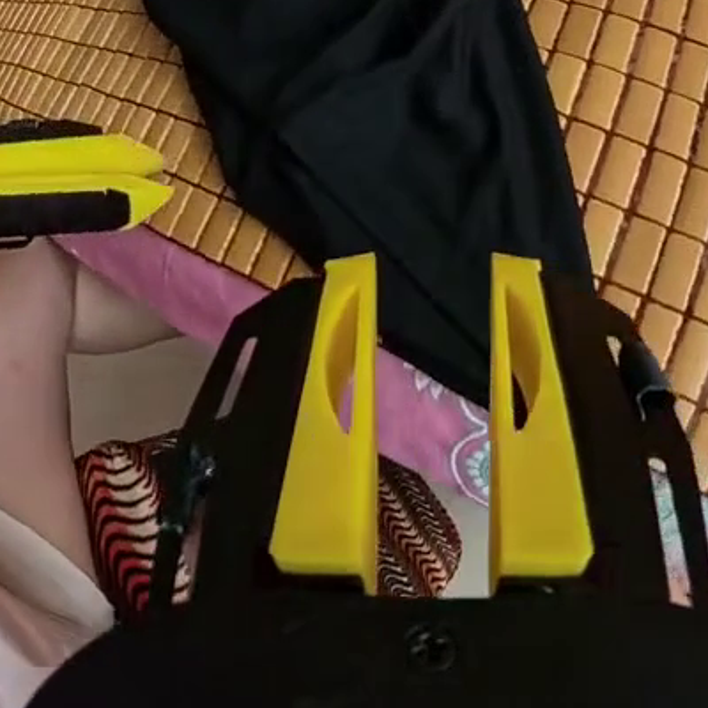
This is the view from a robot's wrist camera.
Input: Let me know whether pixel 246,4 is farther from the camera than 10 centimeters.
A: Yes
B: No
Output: A
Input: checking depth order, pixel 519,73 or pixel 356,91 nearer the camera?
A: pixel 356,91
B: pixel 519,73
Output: B
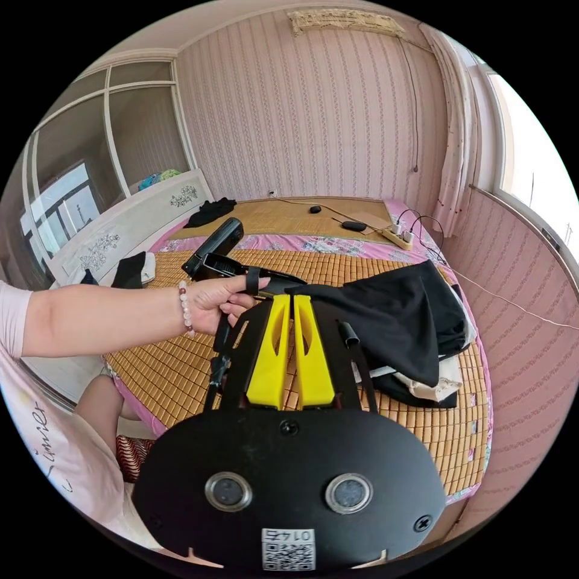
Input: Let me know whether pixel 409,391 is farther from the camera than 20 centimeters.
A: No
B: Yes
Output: B
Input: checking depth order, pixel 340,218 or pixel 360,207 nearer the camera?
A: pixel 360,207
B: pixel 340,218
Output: B
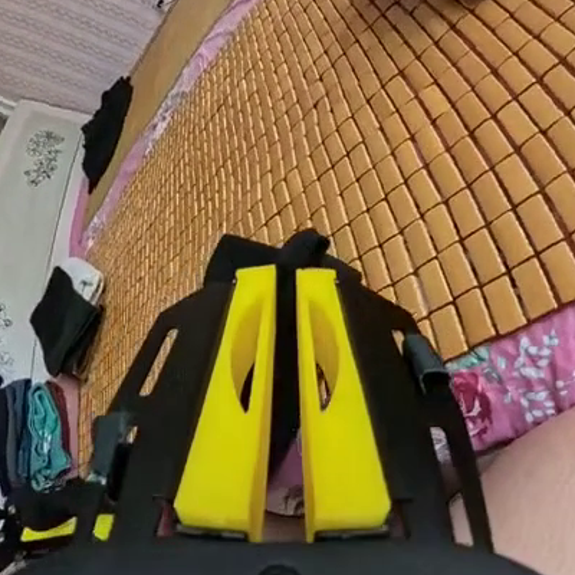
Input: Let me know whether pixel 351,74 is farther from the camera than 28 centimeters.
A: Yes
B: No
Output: A
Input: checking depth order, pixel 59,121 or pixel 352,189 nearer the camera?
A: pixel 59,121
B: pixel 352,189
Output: B
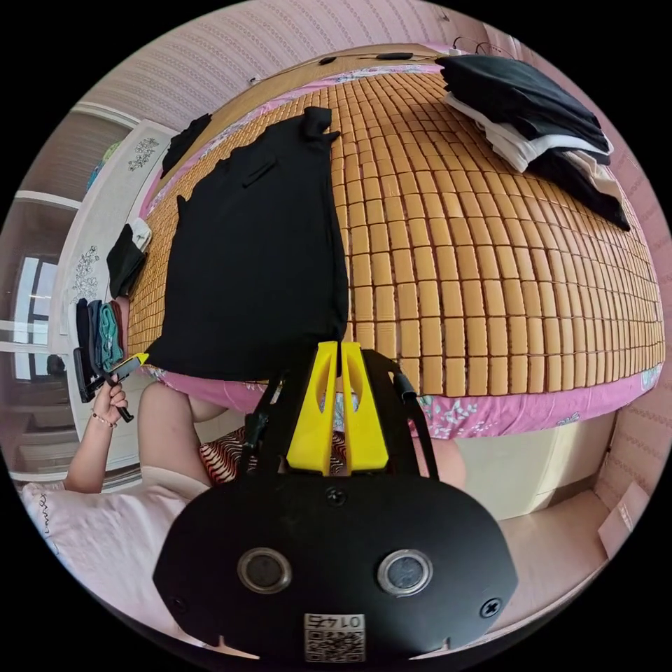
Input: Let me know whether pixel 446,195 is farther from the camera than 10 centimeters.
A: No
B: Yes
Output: B
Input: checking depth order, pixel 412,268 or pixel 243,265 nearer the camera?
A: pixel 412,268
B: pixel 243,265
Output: A
